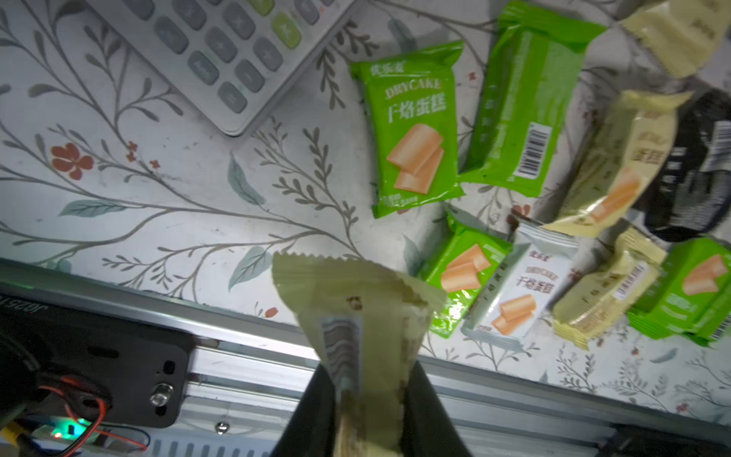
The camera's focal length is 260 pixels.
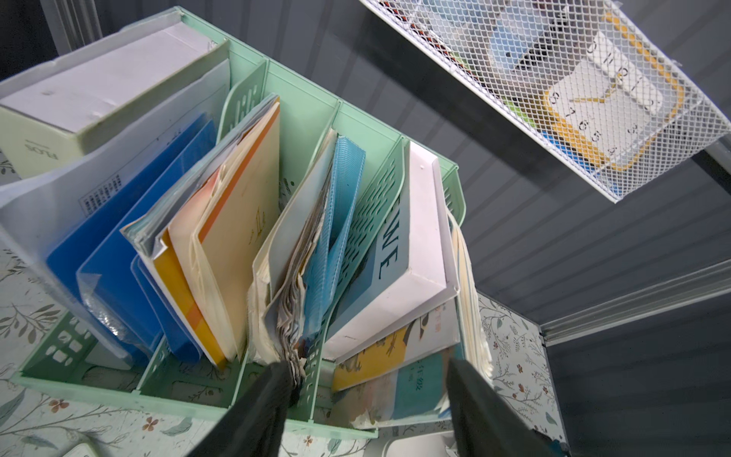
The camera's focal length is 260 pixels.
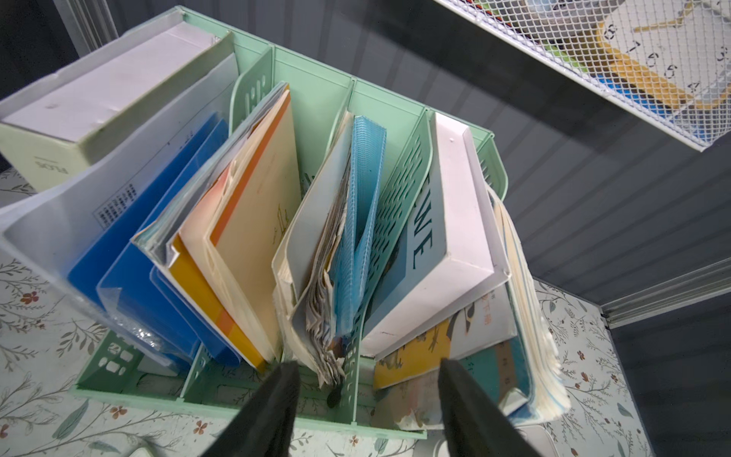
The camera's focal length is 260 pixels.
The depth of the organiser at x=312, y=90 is 10.4 in.
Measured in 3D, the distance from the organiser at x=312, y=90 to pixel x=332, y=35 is 7.1 in.
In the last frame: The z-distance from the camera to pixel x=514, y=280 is 7.2 in.
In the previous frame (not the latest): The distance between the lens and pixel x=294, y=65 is 16.8 in.
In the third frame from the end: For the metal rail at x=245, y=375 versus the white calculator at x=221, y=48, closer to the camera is the white calculator.
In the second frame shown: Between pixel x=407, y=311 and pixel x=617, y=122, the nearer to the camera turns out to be pixel x=407, y=311.
